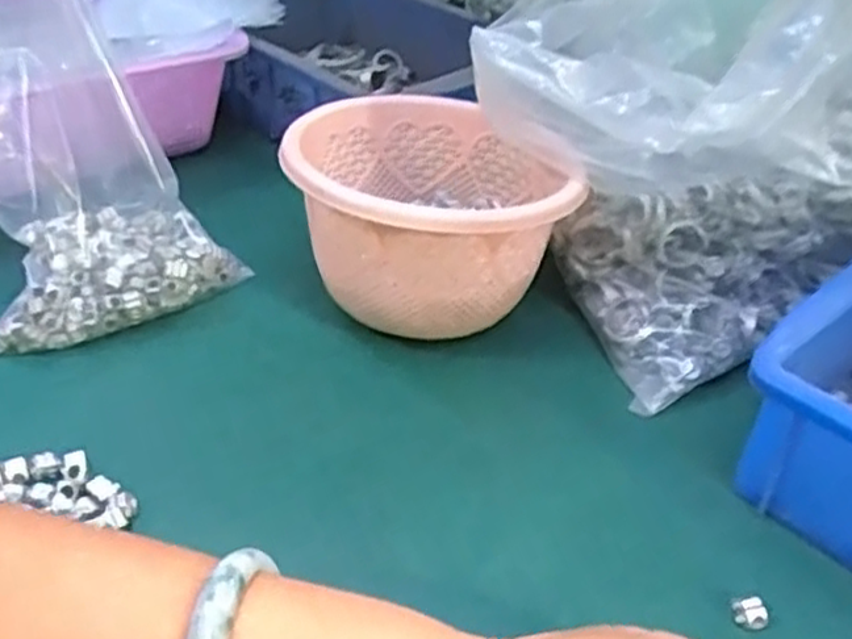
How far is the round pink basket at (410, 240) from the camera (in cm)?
45.1
